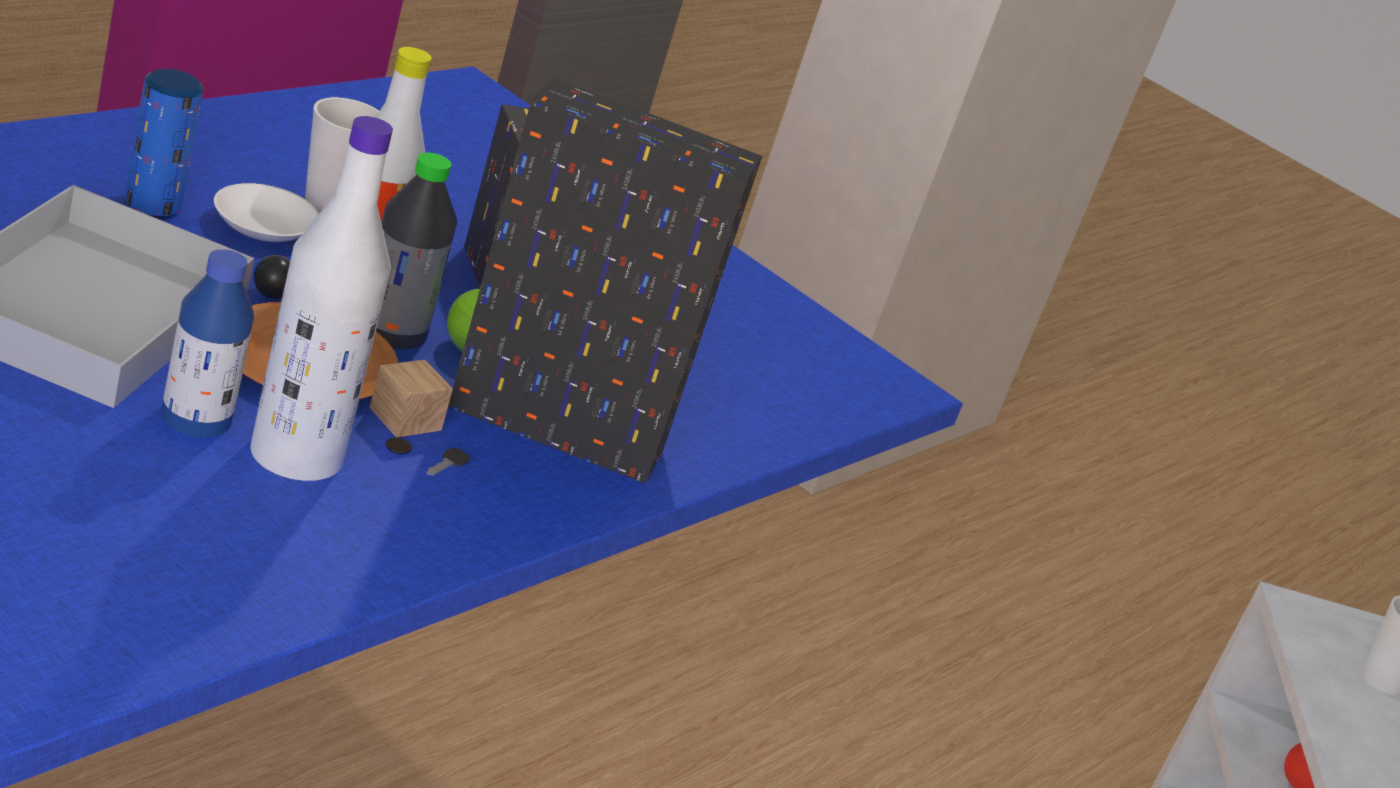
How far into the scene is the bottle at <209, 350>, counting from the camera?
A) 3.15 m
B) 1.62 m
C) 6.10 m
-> B
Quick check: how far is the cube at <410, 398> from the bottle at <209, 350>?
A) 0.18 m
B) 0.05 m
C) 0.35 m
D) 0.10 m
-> A
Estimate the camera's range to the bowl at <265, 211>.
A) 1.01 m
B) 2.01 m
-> B
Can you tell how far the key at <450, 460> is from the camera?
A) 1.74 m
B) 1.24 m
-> A
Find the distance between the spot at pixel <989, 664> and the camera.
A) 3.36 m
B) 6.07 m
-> A
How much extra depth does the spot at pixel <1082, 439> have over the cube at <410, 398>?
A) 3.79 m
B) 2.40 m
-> B
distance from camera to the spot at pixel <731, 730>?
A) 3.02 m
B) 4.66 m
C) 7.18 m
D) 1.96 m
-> A
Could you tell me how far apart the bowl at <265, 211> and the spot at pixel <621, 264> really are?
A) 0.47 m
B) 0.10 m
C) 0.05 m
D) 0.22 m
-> A
